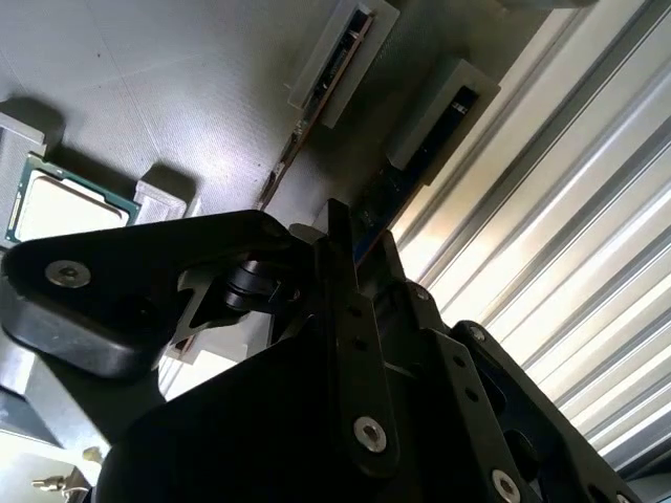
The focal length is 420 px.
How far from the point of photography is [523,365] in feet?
0.709

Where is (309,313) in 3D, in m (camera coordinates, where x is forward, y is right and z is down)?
(0.097, -0.006, 0.015)

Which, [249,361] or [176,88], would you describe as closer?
[249,361]

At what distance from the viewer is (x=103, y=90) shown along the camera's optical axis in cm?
13.3

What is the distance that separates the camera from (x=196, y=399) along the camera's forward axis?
0.065m

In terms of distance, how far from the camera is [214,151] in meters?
0.144

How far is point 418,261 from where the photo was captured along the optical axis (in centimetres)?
18.0

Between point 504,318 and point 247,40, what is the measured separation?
16.3 cm

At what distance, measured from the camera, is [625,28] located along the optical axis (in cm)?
13.7

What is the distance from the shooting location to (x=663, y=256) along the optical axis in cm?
18.5

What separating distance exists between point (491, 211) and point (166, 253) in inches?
5.16

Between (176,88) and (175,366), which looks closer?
(176,88)

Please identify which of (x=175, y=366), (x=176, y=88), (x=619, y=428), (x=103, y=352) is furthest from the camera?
(x=619, y=428)

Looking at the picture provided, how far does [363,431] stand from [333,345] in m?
0.018

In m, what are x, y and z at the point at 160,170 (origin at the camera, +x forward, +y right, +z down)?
(0.147, -0.062, -0.029)

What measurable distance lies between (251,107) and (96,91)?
49 millimetres

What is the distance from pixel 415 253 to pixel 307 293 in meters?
0.084

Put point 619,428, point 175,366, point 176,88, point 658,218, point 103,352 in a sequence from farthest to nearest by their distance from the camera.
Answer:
point 619,428 → point 175,366 → point 658,218 → point 176,88 → point 103,352

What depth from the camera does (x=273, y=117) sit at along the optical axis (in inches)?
5.49

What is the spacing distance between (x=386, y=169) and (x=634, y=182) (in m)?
0.105

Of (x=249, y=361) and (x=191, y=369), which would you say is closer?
(x=249, y=361)

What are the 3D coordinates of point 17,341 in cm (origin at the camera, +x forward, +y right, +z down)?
(6.5, -5.0, 1.4)

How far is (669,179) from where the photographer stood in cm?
16.6
